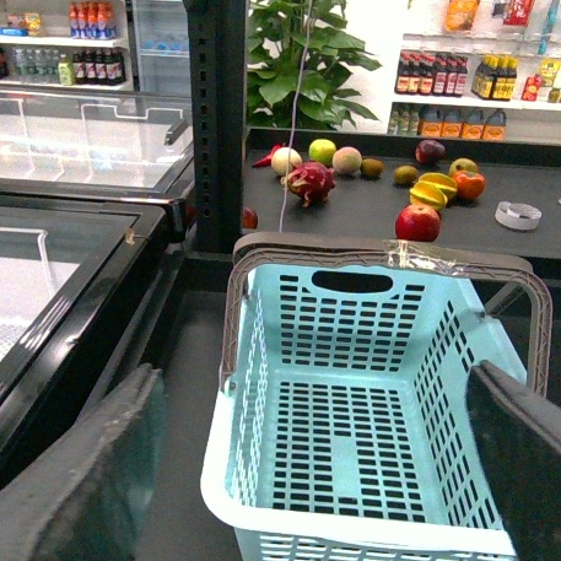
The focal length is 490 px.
Moving the red apple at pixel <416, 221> horizontally to reach the dragon fruit at pixel <309, 179>: right or left?
=> left
Is the dragon fruit at pixel <309, 179> too wide to fit in a gripper that opens to 50 mm?
=> yes
